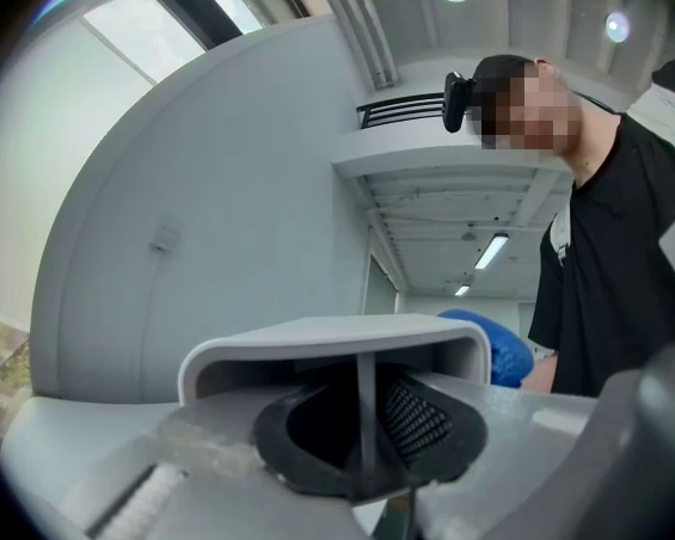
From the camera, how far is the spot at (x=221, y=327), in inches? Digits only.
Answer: 27.5
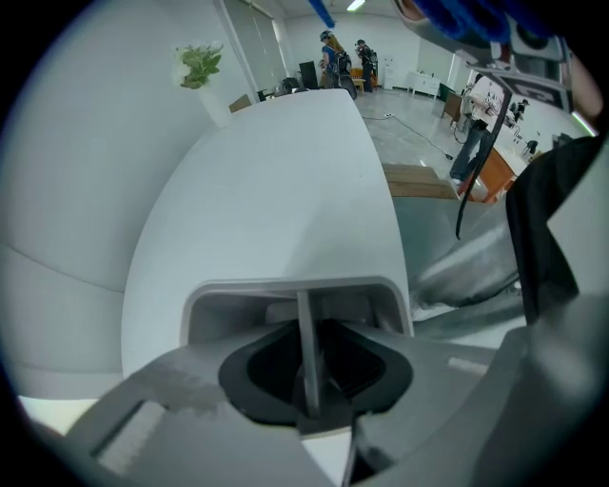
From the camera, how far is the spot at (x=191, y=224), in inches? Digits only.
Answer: 8.6
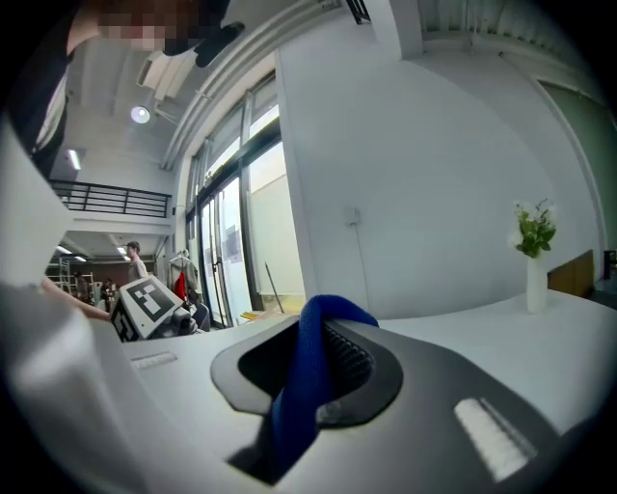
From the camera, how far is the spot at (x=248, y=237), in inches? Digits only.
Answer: 64.6
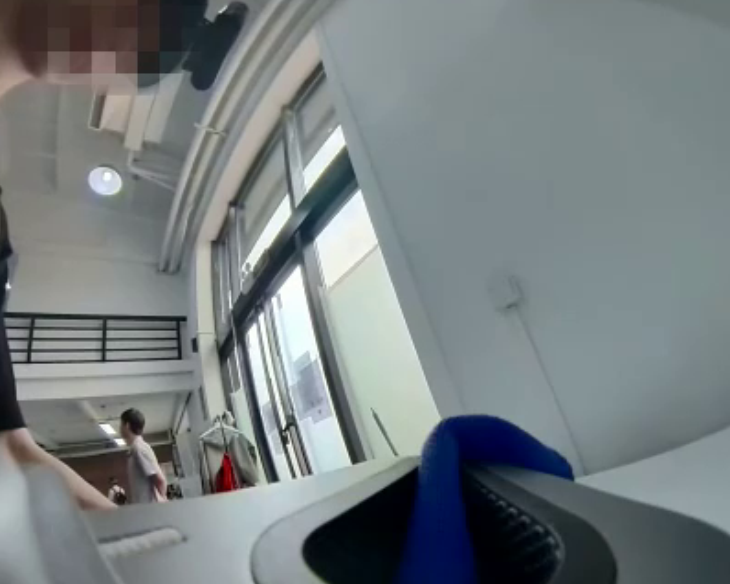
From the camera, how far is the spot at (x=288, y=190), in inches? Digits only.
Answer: 97.6
